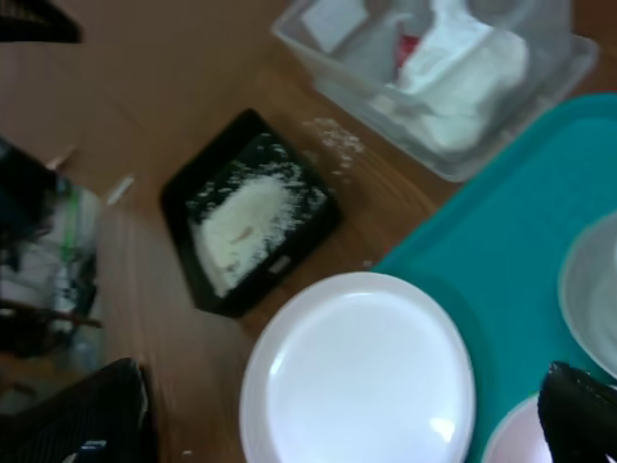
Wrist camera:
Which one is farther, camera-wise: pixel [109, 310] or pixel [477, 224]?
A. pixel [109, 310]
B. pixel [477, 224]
A.
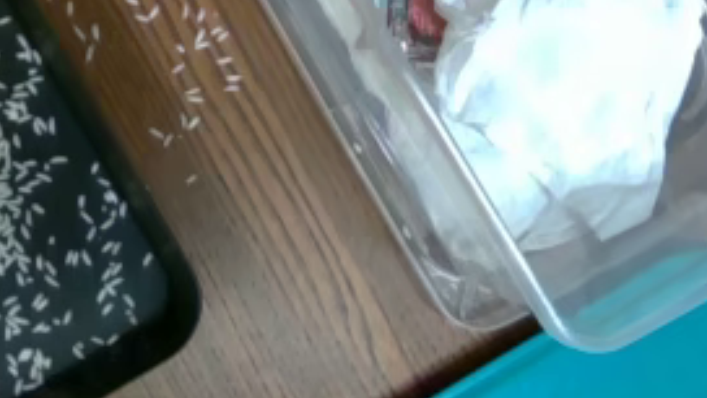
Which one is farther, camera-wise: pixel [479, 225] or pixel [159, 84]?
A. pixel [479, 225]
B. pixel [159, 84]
B.
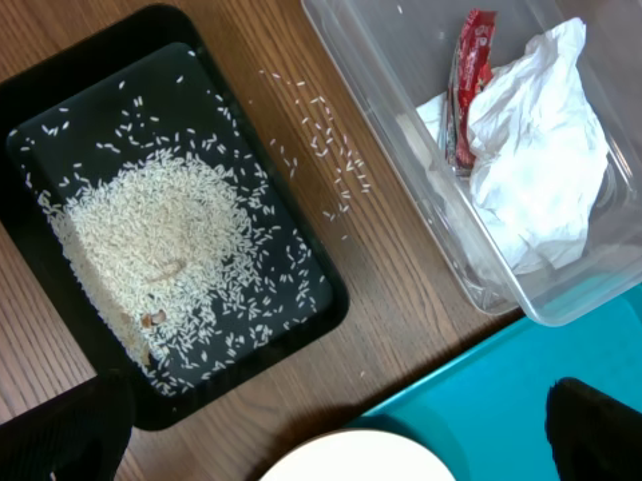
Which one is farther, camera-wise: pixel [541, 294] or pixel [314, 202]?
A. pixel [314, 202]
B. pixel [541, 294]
A.
